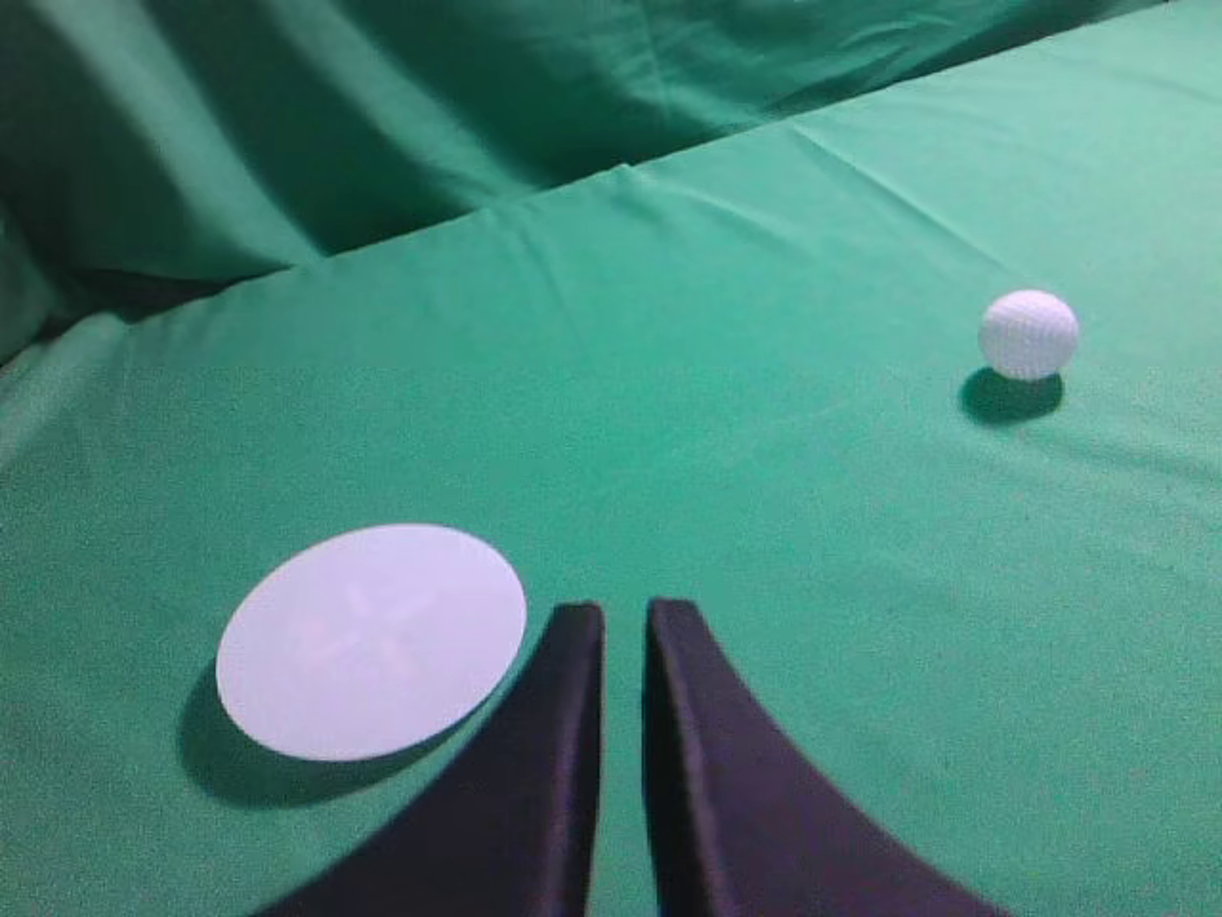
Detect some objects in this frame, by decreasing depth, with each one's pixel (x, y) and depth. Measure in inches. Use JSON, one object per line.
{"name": "white ball", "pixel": [1024, 335], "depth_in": 15.7}
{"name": "white plate", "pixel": [369, 642], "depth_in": 14.3}

